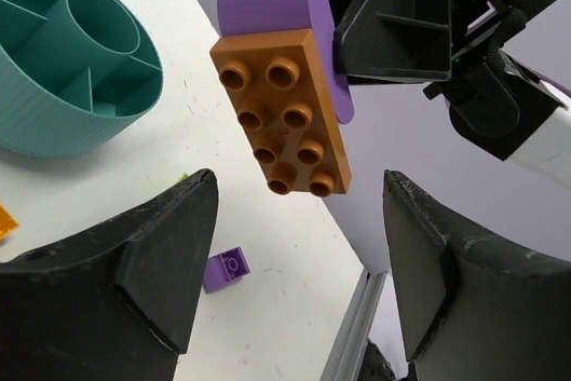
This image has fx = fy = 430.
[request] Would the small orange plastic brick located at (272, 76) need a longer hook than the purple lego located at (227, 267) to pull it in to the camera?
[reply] no
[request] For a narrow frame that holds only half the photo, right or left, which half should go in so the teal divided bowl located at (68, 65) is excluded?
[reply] right
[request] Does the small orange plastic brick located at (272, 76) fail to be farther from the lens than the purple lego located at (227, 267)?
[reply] yes
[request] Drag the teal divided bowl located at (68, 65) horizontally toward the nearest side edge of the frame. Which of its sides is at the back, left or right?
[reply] right
